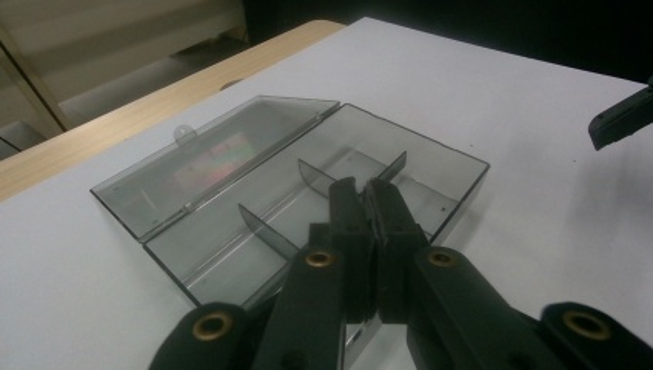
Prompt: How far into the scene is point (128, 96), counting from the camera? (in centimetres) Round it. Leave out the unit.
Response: 157

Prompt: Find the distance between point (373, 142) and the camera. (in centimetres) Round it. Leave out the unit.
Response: 28

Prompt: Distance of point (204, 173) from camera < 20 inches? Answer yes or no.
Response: Yes

